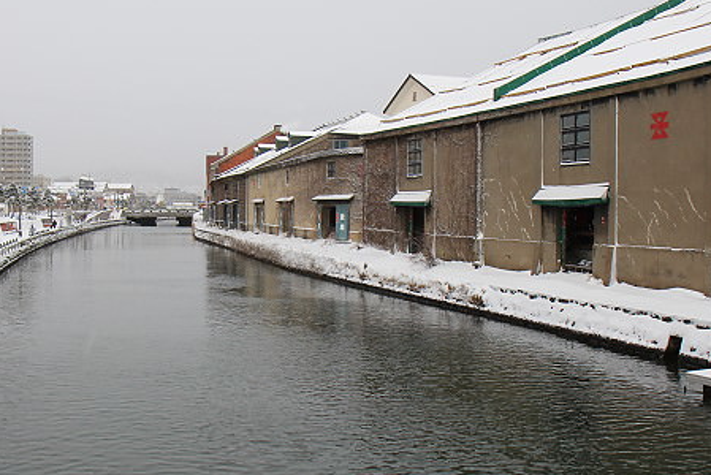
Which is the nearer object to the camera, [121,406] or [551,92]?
[121,406]

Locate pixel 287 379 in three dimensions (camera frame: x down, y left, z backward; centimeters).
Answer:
(364, 176, -2002)

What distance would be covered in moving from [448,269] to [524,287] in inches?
282

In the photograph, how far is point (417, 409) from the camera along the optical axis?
1727 cm

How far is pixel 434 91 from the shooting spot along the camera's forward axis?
2172 inches

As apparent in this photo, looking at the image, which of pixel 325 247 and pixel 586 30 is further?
pixel 325 247

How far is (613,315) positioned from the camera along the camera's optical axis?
24.3 meters

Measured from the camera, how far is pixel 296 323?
29270mm

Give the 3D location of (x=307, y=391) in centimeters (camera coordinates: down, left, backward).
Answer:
(371, 115, -1875)

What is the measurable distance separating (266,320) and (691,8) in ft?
76.6

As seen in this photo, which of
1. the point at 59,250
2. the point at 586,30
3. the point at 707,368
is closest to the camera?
the point at 707,368

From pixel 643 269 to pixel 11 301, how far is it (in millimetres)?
28039

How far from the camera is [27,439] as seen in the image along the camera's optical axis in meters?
14.7

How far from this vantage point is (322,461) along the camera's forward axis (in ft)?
45.4

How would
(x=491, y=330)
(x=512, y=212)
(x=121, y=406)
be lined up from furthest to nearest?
1. (x=512, y=212)
2. (x=491, y=330)
3. (x=121, y=406)

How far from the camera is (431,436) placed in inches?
606

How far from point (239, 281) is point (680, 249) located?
26821mm

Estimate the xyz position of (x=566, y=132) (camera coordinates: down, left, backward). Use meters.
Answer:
(-4.23, -8.43, -31.43)

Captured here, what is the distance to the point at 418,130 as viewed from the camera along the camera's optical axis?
42808mm

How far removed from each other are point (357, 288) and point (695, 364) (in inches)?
878

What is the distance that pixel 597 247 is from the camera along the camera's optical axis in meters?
29.7

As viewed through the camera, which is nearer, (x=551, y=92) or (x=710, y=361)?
(x=710, y=361)

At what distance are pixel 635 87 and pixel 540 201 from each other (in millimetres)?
6141
